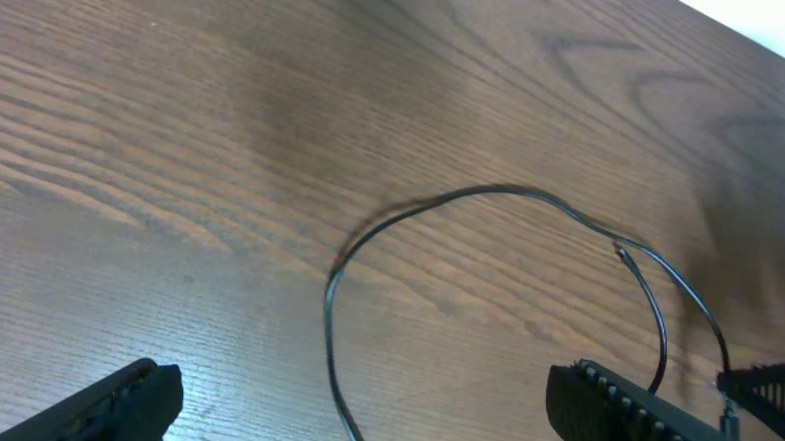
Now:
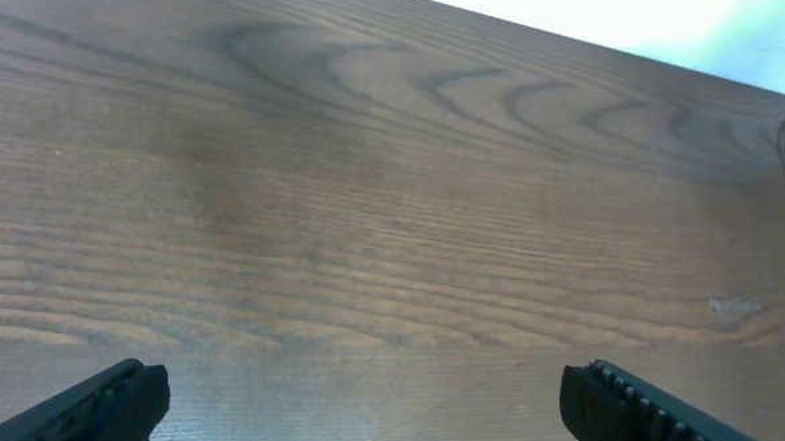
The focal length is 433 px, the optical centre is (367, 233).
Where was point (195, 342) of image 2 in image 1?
[248, 254]
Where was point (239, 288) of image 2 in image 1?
[302, 212]
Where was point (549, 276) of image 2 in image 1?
[622, 285]
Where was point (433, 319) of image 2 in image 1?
[490, 296]
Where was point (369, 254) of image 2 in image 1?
[442, 212]
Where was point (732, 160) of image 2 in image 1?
out of view
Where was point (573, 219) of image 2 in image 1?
[665, 232]
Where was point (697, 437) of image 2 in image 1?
on the gripper
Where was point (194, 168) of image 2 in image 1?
[285, 74]
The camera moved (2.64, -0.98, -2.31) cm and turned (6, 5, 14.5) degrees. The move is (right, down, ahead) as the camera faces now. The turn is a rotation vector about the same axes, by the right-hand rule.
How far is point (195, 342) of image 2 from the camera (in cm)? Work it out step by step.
In image 1: (248, 254)
Lens distortion: small
With the camera's turn undone = (248, 254) rotated by (-6, -5, -14.5) degrees = (220, 336)
Shift in x = 220 - 195 = 25 px
Pixels from centre = 220 - 367 = -147 px
Depth = (focal length * move right - pixels from centre * move ahead) / shift = (433 * 2.64 - (-147) * (-2.31)) / 25 = (1143.12 - 339.57) / 25 = 803.55 / 25 = 32.1 cm
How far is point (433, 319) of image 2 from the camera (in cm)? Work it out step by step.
In image 1: (490, 296)
Lens distortion: small
With the camera's turn undone = (490, 296) rotated by (-6, -5, -14.5) degrees = (469, 313)
Shift in x = 469 - 433 = 36 px
Pixels from centre = 469 - 367 = 102 px
Depth = (focal length * move right - pixels from centre * move ahead) / shift = (433 * 2.64 - 102 * (-2.31)) / 36 = (1143.12 - (-235.62)) / 36 = 1378.74 / 36 = 38.3 cm
